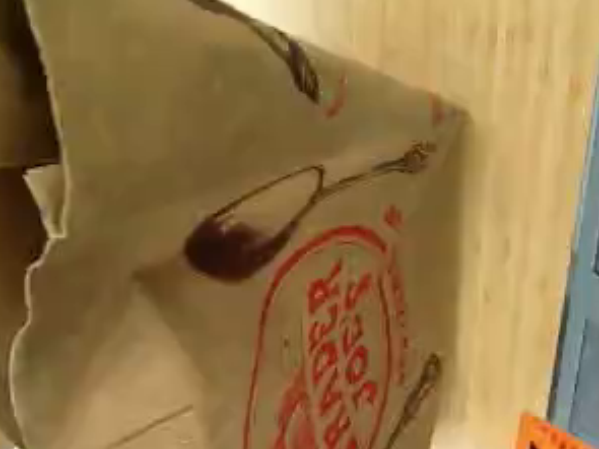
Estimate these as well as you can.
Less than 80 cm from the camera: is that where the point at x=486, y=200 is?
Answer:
yes
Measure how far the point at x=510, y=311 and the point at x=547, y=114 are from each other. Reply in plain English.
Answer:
The estimated distance from the point at x=547, y=114 to the point at x=510, y=311 is 14.5 cm.
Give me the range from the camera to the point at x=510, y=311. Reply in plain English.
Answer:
Looking through the camera, the point at x=510, y=311 is about 37.4 cm away.
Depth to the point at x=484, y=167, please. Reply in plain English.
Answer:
The estimated depth of the point at x=484, y=167 from the camera is 35.7 cm.
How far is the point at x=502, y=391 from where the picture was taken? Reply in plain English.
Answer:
From the viewpoint of this photo, the point at x=502, y=391 is 38.8 cm away.
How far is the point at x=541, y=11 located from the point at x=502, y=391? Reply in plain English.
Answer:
The distance of the point at x=541, y=11 from the point at x=502, y=391 is about 28.0 cm.
